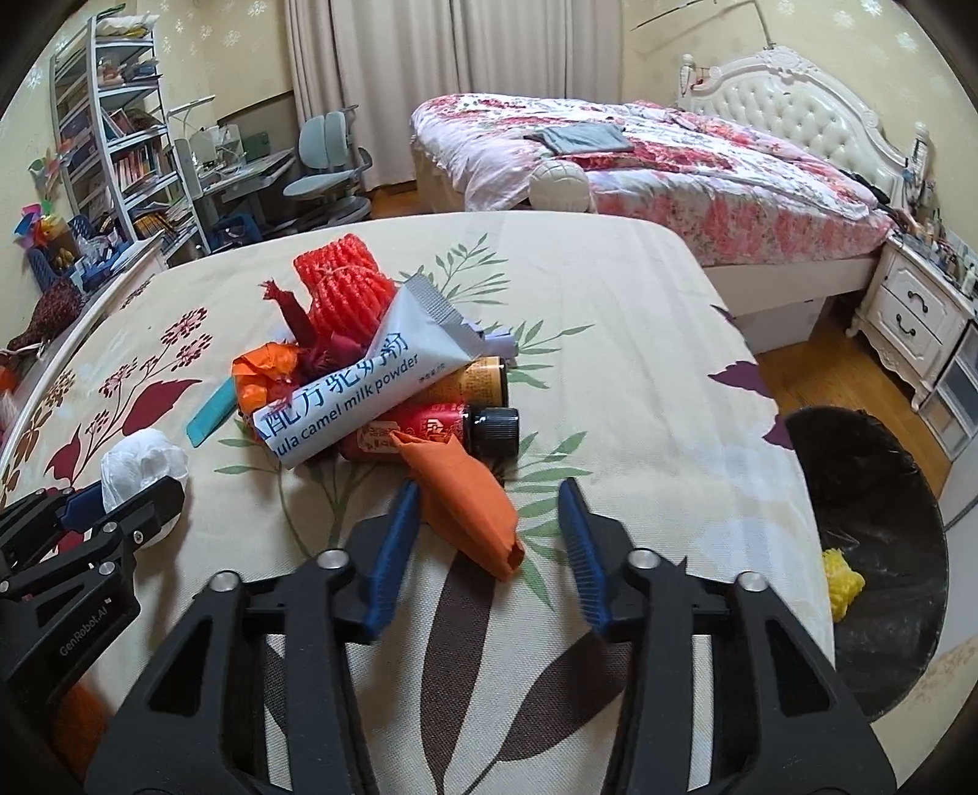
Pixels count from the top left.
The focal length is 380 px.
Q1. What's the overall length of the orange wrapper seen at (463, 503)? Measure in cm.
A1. roughly 6.1 centimetres

